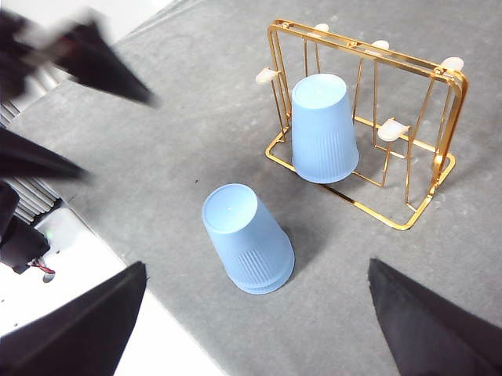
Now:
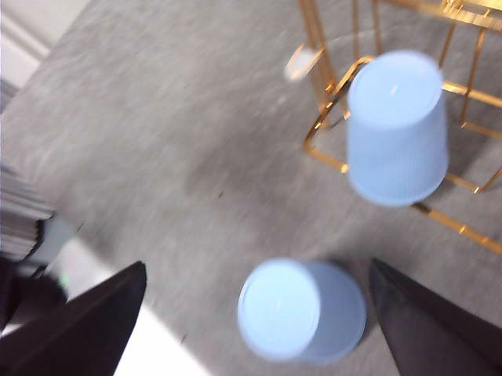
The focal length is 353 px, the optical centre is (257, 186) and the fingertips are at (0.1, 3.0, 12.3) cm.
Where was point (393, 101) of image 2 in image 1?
[317, 95]
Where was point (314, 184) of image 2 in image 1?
[269, 178]
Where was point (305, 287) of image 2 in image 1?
[250, 194]
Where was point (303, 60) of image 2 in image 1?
[267, 74]
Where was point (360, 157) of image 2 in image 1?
[299, 138]
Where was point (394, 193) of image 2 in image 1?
[319, 173]
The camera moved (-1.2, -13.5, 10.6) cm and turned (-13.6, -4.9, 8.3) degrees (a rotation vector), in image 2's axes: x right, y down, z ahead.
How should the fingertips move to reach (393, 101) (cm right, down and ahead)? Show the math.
In image 1: (317, 95)
Lens distortion: small
Corrected for the turn = (317, 95) rotated by (13.6, 4.9, -8.3) degrees = (334, -16)
Disparity in y = -16 − 101 = -117 px
Pixels from centre = -16 − 186 = -202 px
Depth = (focal length × move down − pixels from centre × move ahead) ÷ disparity = (353 × (-13.5) − (-202) × 10.6) ÷ (-117) = (-4765.5 − (-2141.2)) ÷ (-117) = -2624.3 ÷ (-117) = 22.4 cm
Right of the camera = (x − centre x) × depth ÷ focal length = (393 − 257) × 22.4 ÷ 353 = 8.6 cm
Down from the camera = (y − centre y) × depth ÷ focal length = (101 − 186) × 22.4 ÷ 353 = -5.4 cm
Offset = (right, down, depth) − fingertips = (8.6, -5.4, 22.4) − (0.1, 3.0, 12.3) = (8.5, -8.4, 10.1) cm
Is that point where the fingertips would close? no
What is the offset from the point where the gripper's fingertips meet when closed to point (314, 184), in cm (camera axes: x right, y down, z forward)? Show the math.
In image 1: (269, 178)
Lens distortion: small
Corrected for the turn = (269, 178) rotated by (13.6, 4.9, -8.3) degrees = (293, 88)
Disparity in y = 88 − 184 = -96 px
Pixels from centre = 88 − 186 = -98 px
Depth = (focal length × move down − pixels from centre × move ahead) ÷ disparity = (353 × (-13.5) − (-98) × 10.6) ÷ (-96) = (-4765.5 − (-1038.8)) ÷ (-96) = -3726.7 ÷ (-96) = 38.8 cm
Right of the camera = (x − centre x) × depth ÷ focal length = (314 − 257) × 38.8 ÷ 353 = 6.3 cm
Down from the camera = (y − centre y) × depth ÷ focal length = (184 − 186) × 38.8 ÷ 353 = -0.2 cm
Offset = (right, down, depth) − fingertips = (6.3, -0.2, 38.8) − (0.1, 3.0, 12.3) = (6.2, -3.2, 26.5) cm
Is that point where the fingertips would close? no
